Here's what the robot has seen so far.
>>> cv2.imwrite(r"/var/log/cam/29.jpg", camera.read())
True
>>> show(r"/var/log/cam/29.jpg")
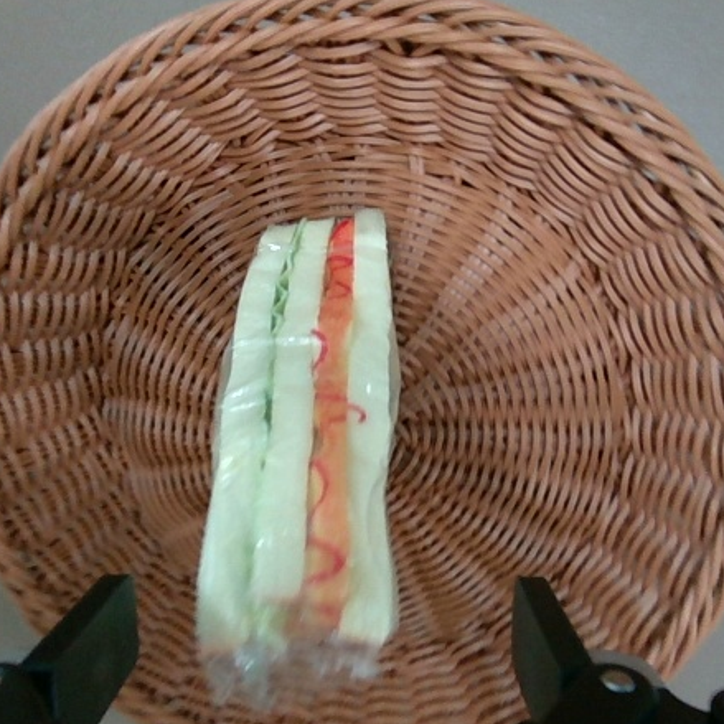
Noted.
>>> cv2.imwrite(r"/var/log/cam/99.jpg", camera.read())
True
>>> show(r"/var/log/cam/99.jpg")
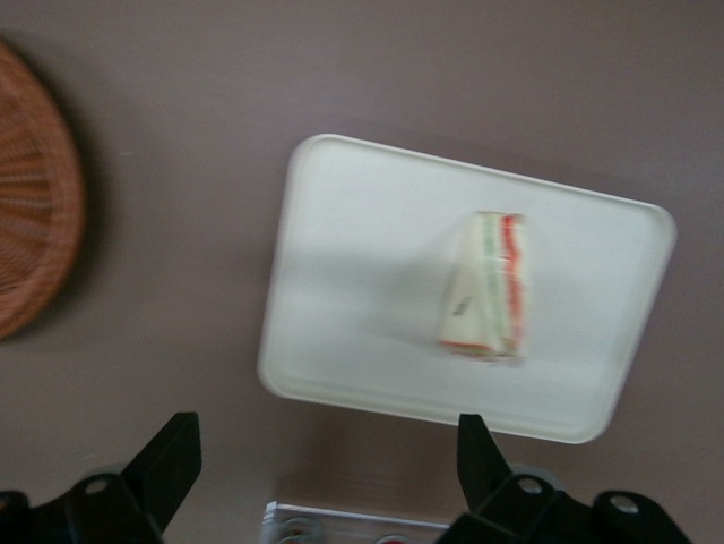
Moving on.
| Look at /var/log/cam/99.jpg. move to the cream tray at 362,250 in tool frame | 1.1 cm to the right, 3.4 cm up, 27.4 cm forward |
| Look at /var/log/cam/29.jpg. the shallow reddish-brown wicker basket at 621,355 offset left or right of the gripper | 10.7 cm to the right |
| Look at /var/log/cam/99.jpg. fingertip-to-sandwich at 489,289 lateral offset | 13.8 cm to the right |
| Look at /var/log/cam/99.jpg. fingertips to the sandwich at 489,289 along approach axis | 27.8 cm |
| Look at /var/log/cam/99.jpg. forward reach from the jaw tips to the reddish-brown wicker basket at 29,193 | 25.4 cm |
